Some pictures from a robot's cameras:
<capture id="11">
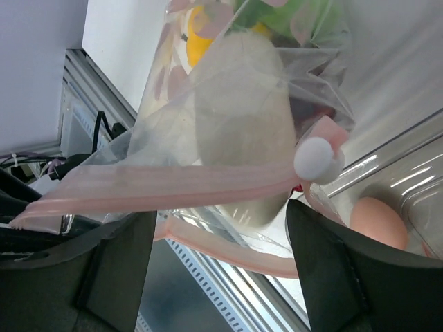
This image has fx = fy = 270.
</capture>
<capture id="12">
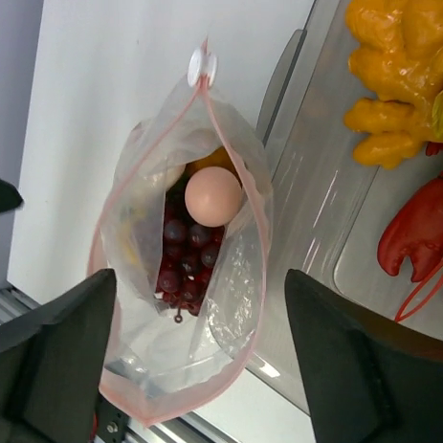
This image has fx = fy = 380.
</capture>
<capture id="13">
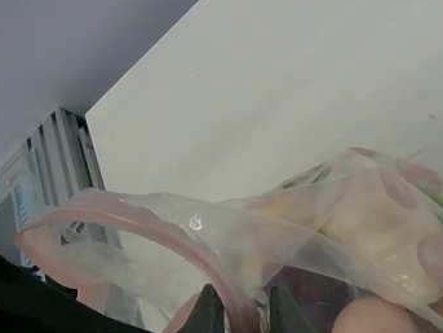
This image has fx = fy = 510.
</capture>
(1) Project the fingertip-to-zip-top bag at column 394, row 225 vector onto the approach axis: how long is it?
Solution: 9.2 cm
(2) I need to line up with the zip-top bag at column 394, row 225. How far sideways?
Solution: Right by 7.4 cm
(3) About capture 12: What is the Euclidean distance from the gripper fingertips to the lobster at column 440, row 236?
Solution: 21.7 cm
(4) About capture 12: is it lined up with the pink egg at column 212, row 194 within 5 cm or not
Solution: No
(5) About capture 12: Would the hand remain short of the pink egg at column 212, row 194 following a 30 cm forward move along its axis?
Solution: No
